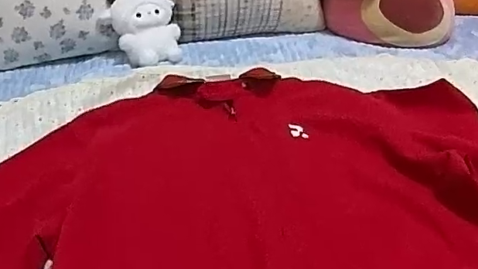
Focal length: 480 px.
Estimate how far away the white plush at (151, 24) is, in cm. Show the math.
Physical size ≈ 11.6 cm
Edge pixels: (116, 34), (172, 19)
Apparent size = sqrt((172 - 116)^2 + (34 - 19)^2) = 58 px
Distance = focal length * physical size / apparent size = 480 * 11.6 / 58 = 96.0 cm
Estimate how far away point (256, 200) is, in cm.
55.0
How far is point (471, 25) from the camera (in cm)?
109.6
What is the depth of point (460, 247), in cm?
46.9
